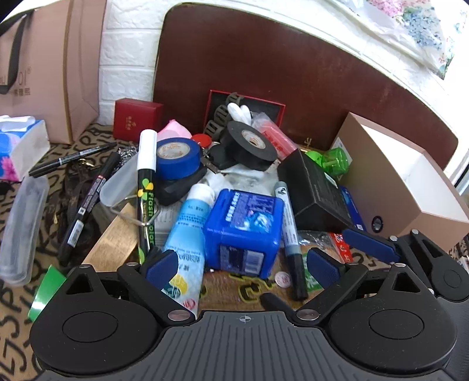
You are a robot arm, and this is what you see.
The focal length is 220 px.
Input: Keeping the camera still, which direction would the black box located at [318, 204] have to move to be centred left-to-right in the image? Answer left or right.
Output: Left.
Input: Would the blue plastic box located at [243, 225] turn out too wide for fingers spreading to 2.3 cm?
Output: Yep.
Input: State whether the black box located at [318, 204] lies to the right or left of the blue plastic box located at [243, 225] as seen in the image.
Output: Right.
